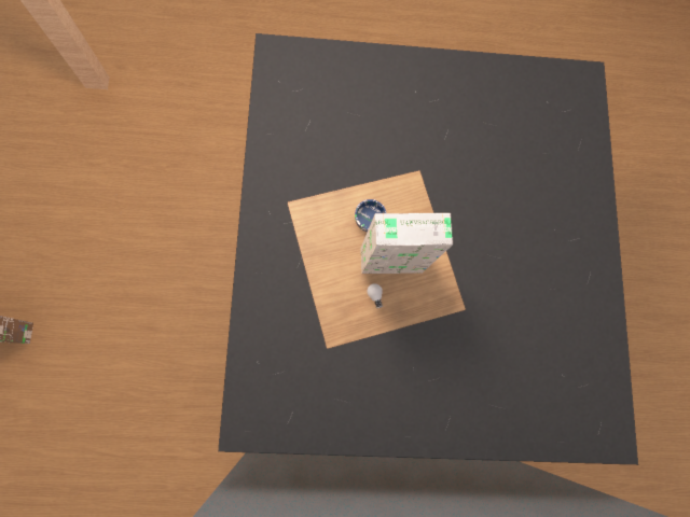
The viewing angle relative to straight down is 14 degrees.
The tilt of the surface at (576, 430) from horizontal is 0 degrees.
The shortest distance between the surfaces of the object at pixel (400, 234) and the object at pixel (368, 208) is 1.3 inches.
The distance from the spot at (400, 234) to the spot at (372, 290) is 9.1 inches.
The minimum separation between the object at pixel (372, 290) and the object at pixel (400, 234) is 1.0 inches.
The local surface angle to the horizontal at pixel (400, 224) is 0 degrees.
